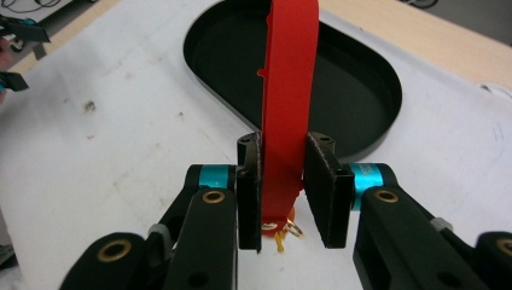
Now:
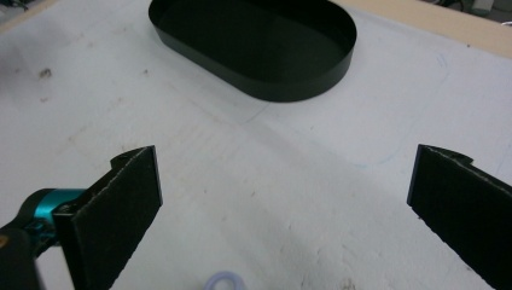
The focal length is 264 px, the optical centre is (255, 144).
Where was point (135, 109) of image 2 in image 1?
[172, 158]
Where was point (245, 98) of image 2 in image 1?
hidden
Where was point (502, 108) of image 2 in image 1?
out of view
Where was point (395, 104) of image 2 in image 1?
[435, 182]
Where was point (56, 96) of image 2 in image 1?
[99, 133]
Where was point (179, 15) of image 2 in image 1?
[213, 45]
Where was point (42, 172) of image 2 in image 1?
[93, 217]
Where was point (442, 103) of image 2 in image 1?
[490, 187]
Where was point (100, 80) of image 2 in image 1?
[139, 119]
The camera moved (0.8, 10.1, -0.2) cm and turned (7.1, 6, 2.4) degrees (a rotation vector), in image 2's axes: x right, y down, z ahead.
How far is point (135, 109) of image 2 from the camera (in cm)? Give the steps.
Match in image 1: (172, 158)
Lens distortion: small
With the camera's turn undone = (172, 158) rotated by (-7.1, -6, -2.4) degrees = (140, 197)
Parallax in y = 197 - 109 = 88 px
Pixels from centre = 197 - 144 = 53 px
Depth = (focal length * move down - pixels from centre * move ahead) / parallax = (264 * 10.1 - 53 * (-0.2)) / 88 = (2666.4 - (-10.6)) / 88 = 2677 / 88 = 30.4 cm
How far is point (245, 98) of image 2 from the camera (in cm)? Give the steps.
Match in image 1: hidden, so can't triangulate
Depth by eye: about 29.0 cm
